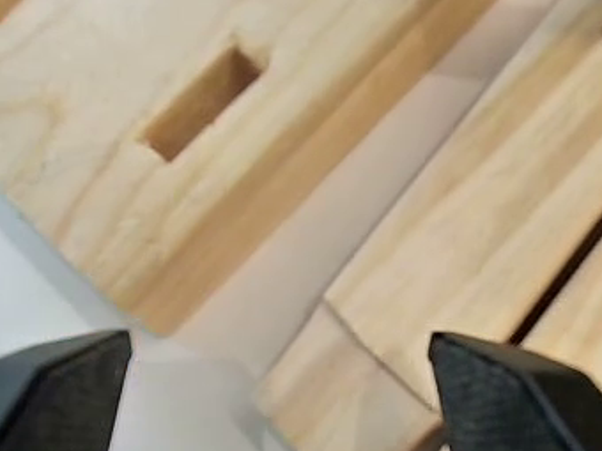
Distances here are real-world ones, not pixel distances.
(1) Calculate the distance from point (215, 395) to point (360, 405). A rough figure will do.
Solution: 4 centimeters
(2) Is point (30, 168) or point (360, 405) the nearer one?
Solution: point (360, 405)
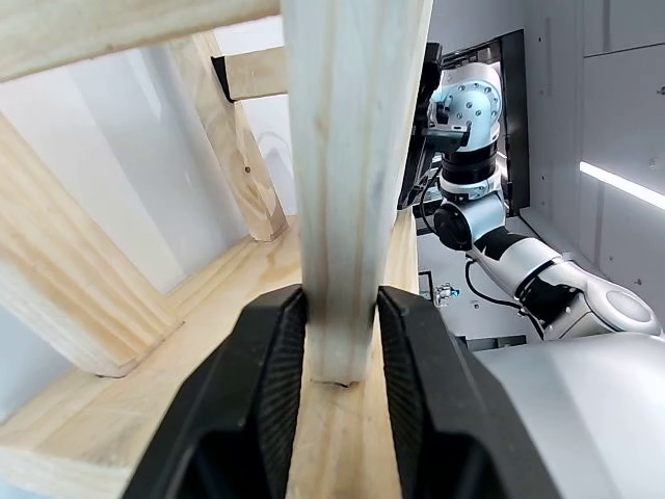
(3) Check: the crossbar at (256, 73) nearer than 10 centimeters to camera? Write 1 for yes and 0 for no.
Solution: 0
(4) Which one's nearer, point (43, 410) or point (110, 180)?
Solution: point (43, 410)
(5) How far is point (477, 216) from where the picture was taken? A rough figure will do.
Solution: 39 centimeters
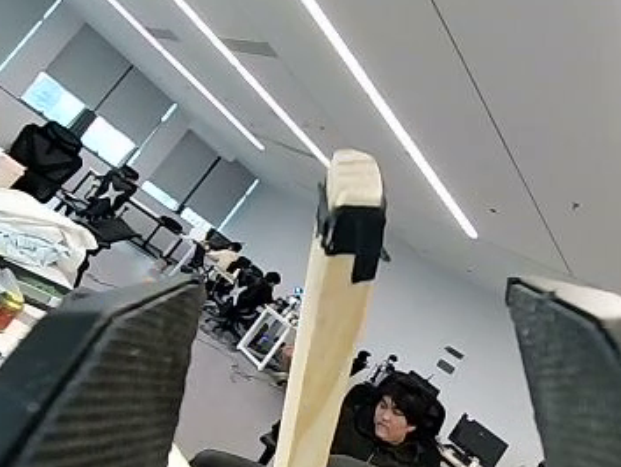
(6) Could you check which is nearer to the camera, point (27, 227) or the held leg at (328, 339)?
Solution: the held leg at (328, 339)
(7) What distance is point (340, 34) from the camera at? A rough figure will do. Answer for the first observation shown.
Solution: 15 centimeters
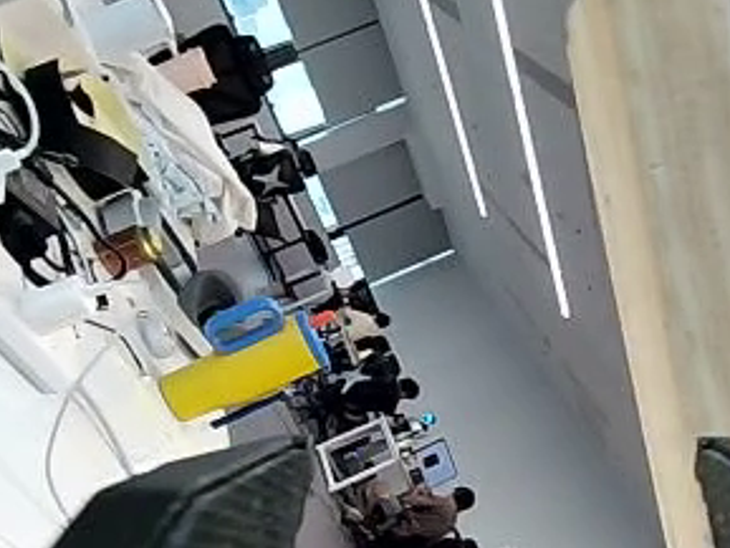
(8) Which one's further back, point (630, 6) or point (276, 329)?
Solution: point (276, 329)
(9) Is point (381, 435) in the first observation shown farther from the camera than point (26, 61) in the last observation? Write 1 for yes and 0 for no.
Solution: 0
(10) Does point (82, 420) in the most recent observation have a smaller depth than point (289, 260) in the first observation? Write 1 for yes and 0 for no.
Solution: 0
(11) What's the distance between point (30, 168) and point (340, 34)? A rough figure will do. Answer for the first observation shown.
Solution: 9 centimeters
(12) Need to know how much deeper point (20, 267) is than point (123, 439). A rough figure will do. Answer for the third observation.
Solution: 144 centimeters
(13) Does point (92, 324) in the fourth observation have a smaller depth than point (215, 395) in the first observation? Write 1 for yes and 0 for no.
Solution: 0
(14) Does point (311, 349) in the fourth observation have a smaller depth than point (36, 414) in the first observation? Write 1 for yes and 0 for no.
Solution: 0
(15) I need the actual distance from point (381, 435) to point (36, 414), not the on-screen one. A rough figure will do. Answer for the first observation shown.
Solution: 7 centimeters
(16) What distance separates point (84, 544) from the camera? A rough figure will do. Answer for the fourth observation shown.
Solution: 7 centimeters
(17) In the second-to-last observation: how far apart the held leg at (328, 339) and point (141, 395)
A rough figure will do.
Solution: 5 centimeters
